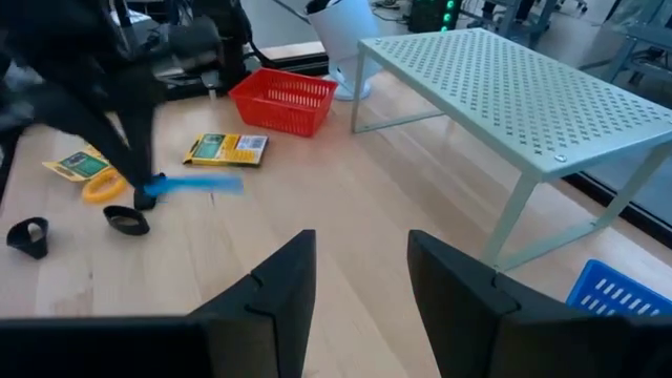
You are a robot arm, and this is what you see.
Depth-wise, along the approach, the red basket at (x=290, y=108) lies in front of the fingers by 0.438 m.
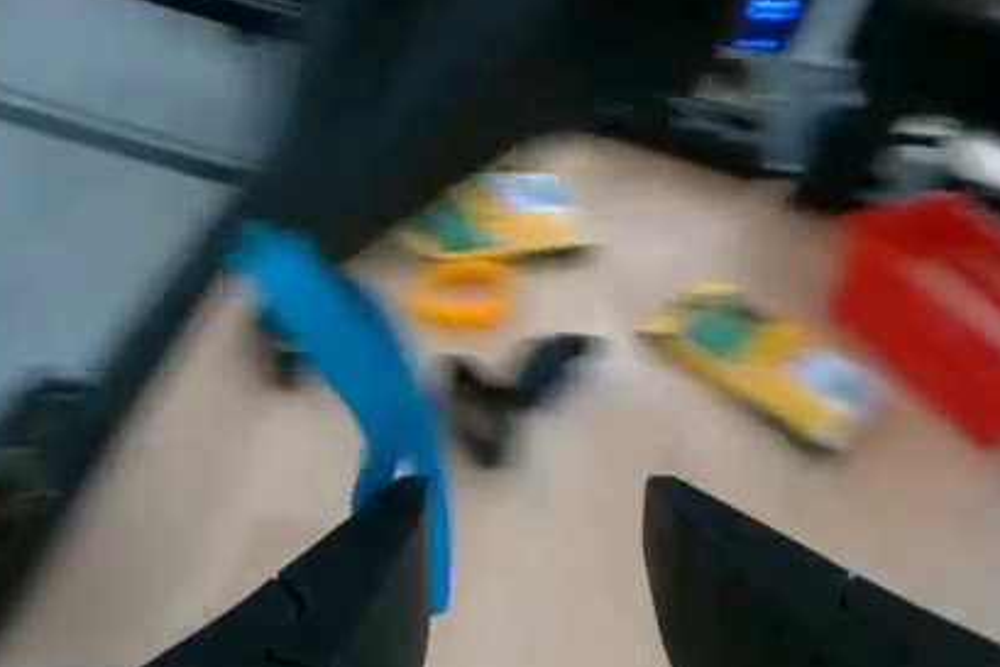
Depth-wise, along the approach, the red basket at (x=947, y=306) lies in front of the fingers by 0.305 m.
